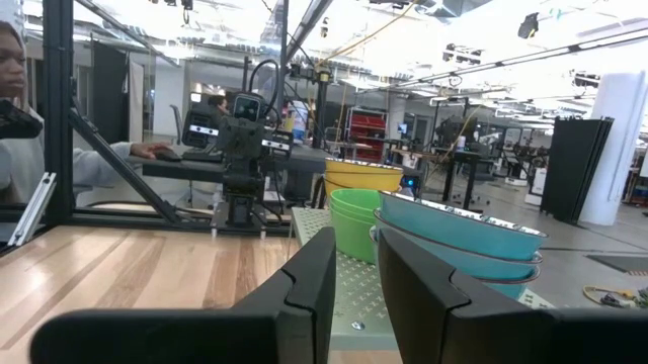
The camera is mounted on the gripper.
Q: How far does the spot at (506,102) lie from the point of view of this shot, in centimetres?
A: It's 514.9 centimetres away.
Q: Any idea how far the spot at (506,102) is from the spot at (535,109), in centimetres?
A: It's about 49.2 centimetres.
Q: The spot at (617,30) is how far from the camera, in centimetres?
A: The spot at (617,30) sits about 425.0 centimetres away.
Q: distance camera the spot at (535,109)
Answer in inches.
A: Roughly 204.3 inches from the viewpoint.
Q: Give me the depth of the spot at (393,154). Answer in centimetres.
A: Around 485.8 centimetres.
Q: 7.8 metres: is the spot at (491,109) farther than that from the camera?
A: No.
